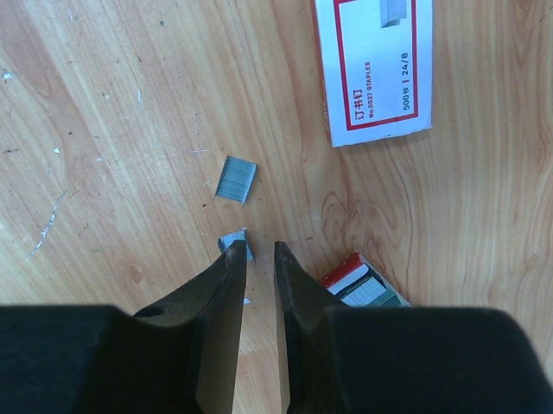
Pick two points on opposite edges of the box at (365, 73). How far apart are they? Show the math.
Physical span ≈ 3.9 cm
Edges: (321, 73), (431, 73)
Apparent span = 431 − 321 = 110 px
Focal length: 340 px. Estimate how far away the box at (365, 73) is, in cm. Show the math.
Depth = focal length × physical span ÷ apparent span = 340 × 3.9 ÷ 110 = 12.1 cm
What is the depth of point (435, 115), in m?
0.137
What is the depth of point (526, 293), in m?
0.181
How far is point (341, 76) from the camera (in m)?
0.116
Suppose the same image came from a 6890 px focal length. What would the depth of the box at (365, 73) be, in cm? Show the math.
Depth = focal length × physical span ÷ apparent span = 6890 × 3.9 ÷ 110 = 244.3 cm
